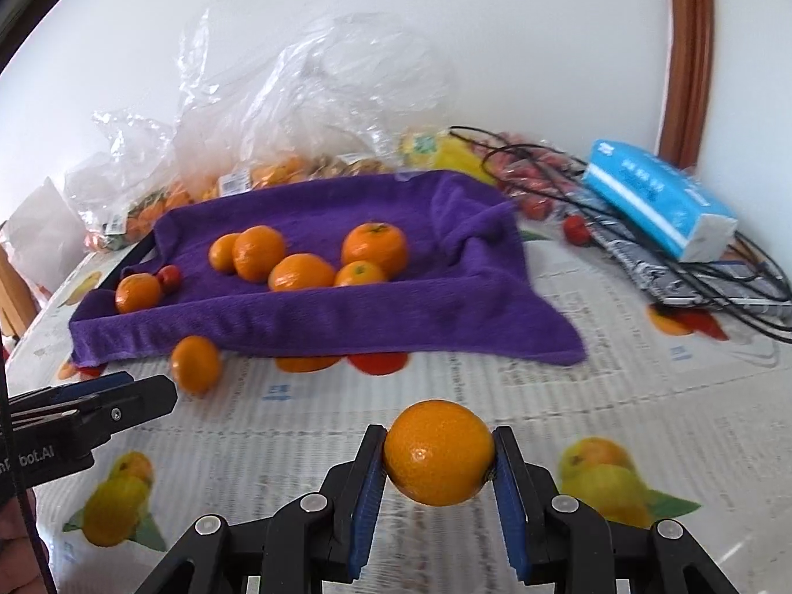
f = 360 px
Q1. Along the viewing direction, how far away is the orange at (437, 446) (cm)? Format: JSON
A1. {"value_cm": 10.0}

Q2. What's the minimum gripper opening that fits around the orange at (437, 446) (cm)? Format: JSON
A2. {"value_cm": 3.2}

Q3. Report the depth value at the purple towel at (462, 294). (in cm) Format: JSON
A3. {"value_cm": 18.5}

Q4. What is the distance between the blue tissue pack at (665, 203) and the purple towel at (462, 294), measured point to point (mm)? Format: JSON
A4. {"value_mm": 226}

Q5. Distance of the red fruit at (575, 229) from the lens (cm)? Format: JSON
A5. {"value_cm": 29.2}

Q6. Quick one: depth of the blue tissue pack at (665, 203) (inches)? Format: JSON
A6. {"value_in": 10.0}

